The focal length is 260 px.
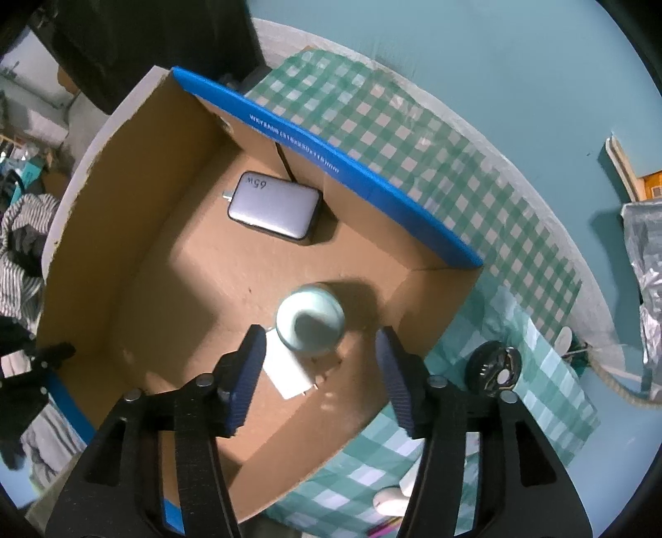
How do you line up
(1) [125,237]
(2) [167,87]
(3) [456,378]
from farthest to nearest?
(3) [456,378], (1) [125,237], (2) [167,87]

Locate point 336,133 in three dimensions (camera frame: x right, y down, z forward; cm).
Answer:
(3.9, -33.3, 57.1)

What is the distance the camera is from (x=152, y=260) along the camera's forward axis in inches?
8.65

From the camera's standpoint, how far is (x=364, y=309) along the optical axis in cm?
21.1

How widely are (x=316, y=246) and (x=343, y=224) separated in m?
0.030

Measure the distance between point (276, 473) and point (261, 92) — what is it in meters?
0.766

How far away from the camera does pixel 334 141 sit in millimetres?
571

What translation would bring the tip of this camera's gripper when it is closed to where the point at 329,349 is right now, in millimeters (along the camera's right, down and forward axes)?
(4, 13, 20)

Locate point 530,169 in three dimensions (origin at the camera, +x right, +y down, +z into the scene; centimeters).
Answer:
(51.7, -24.3, 43.4)

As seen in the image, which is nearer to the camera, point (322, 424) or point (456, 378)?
point (322, 424)

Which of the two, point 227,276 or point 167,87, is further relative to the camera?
point 227,276

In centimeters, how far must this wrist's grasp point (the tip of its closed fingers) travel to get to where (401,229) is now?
7.1

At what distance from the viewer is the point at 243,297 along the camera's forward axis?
215mm

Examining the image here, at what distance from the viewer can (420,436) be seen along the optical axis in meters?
0.062

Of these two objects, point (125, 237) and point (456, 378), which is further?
point (456, 378)

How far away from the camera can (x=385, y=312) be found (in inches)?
7.65

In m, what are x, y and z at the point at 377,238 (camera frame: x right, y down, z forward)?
(0.042, -0.022, 0.188)

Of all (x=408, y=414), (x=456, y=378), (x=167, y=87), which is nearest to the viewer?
(x=408, y=414)

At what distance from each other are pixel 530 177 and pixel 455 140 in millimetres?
224

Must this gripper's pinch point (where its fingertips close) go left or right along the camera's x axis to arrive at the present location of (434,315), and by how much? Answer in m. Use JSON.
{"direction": "right", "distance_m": 0.056}

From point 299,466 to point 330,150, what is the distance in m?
0.169

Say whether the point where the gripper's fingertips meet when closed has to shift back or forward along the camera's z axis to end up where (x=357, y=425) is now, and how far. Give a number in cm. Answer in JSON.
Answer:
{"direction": "back", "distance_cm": 2.4}

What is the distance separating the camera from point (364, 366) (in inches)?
6.20

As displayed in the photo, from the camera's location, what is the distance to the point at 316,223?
0.680ft

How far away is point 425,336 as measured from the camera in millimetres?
111

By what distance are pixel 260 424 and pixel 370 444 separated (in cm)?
11.1

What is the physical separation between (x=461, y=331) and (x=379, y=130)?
53.7 cm
